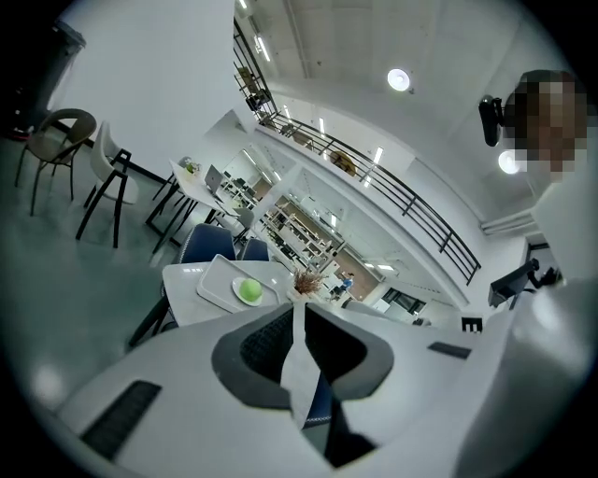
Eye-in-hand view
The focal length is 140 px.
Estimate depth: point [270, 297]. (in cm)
69.9 centimetres
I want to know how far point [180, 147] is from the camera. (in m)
1.869 metres
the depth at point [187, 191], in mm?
914 millimetres
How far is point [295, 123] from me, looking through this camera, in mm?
4269 millimetres
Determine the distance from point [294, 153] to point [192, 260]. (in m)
3.785 metres
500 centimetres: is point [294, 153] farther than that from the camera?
no
